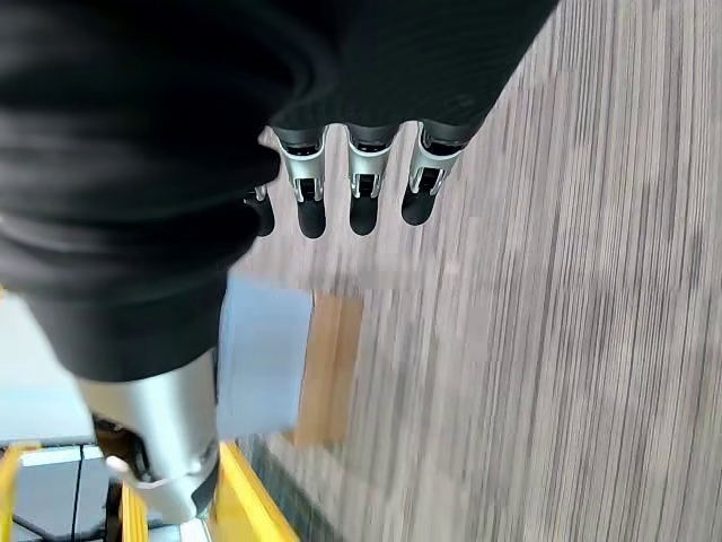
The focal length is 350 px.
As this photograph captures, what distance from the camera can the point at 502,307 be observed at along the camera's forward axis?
0.637 m

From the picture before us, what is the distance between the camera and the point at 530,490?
22.49 inches

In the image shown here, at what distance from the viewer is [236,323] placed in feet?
2.646

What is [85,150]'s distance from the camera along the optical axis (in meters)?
0.046

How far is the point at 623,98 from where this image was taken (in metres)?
0.507

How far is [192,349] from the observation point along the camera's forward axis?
0.070 meters

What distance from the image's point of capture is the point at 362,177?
155 millimetres

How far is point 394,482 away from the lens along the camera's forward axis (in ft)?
2.688

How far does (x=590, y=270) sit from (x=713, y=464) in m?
0.270

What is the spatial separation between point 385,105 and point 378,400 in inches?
34.52

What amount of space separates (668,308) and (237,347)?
75.4 cm

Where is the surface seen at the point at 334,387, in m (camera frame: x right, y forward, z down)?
(-0.026, 0.967, 0.271)

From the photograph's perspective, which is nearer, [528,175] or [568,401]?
[568,401]

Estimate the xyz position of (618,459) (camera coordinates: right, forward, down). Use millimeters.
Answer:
(371, 481, 231)

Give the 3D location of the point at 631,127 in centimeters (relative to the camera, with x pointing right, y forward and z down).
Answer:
(40.3, 49.8, -22.6)

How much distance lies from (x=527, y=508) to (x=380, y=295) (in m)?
0.522

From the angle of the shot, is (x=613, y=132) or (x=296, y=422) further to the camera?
(x=296, y=422)

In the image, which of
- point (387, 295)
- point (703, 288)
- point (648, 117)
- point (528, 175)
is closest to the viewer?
point (703, 288)

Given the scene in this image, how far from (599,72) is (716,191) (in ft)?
0.806

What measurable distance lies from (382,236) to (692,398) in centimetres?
65.6

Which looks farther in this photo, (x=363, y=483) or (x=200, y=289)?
(x=363, y=483)

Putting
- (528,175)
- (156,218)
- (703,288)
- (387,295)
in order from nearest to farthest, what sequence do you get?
(156,218) → (703,288) → (528,175) → (387,295)

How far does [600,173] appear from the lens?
526 millimetres
